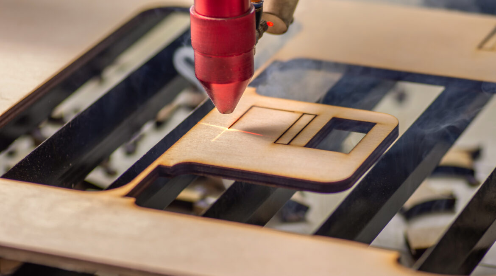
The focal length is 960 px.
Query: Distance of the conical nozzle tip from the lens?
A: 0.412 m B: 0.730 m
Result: A: 0.412 m
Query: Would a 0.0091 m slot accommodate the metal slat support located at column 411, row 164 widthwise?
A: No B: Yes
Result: A: No
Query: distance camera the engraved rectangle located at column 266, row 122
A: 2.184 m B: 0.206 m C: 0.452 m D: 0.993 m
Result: C: 0.452 m
